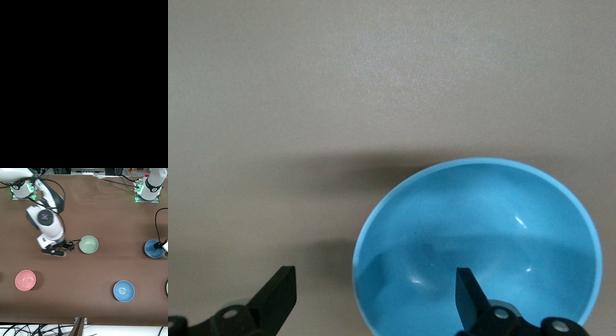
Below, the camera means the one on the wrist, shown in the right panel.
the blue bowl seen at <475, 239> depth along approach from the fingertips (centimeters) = 3
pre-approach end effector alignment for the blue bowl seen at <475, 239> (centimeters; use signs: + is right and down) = 7, -1
